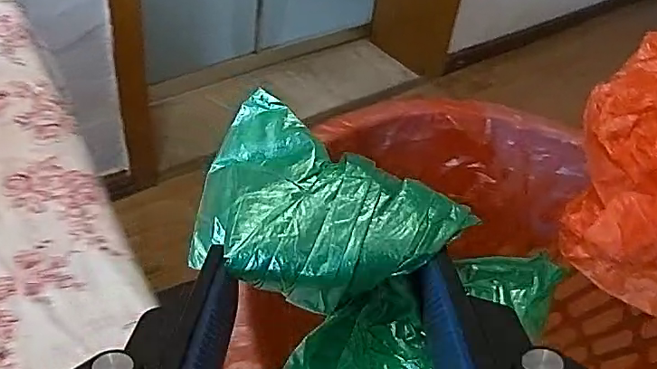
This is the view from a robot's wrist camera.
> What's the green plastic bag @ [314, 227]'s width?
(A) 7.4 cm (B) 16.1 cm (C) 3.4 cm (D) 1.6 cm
(C)
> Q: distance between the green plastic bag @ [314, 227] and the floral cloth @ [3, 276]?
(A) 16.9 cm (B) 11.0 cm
(A)
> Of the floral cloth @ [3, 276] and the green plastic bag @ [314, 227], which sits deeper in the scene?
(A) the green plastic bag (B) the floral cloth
(B)
